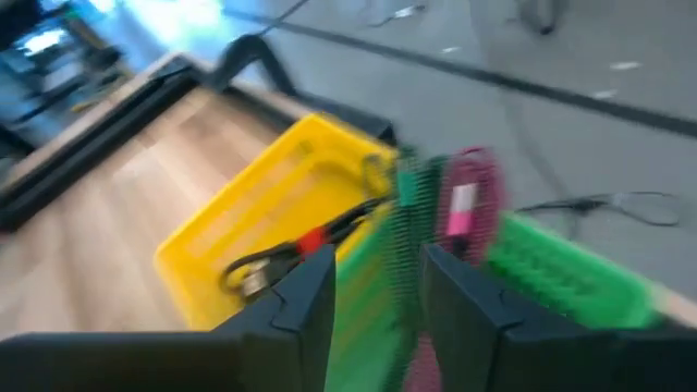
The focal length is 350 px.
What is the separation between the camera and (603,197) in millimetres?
1052

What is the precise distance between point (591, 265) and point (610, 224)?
3.534 feet

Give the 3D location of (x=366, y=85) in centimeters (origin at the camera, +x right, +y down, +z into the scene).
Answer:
(10.6, -57.2, 179.3)

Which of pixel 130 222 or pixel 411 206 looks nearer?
pixel 411 206

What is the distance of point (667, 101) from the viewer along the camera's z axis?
1.16m

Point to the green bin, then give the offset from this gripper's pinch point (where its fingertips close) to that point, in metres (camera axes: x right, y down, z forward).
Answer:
(565,284), offset (0.093, 0.022, 0.056)

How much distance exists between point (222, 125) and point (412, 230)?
31.3cm

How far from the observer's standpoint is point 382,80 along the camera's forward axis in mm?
1771

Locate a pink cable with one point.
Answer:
(467, 207)

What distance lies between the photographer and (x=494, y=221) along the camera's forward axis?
150 mm

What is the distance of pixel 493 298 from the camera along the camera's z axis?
70mm

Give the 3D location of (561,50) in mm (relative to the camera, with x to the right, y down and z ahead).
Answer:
(904, -618, 1466)

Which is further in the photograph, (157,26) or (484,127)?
(157,26)

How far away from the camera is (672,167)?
1034 mm

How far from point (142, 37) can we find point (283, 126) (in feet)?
13.14

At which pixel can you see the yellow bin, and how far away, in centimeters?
(251,228), 27.2 centimeters

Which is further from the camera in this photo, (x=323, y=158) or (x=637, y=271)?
(x=637, y=271)

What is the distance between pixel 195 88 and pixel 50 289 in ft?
0.97

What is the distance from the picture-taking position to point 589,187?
108.5 centimetres

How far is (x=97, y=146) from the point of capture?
0.46 meters
